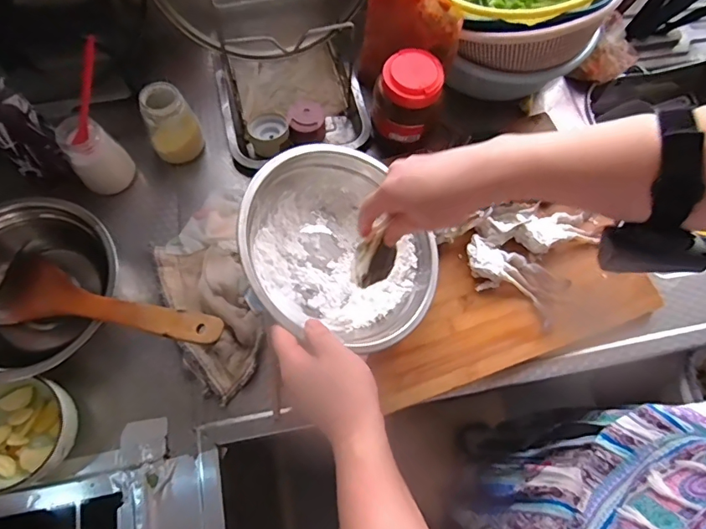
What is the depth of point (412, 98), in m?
0.534
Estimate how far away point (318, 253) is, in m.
0.465
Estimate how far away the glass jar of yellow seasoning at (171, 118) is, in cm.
59.1
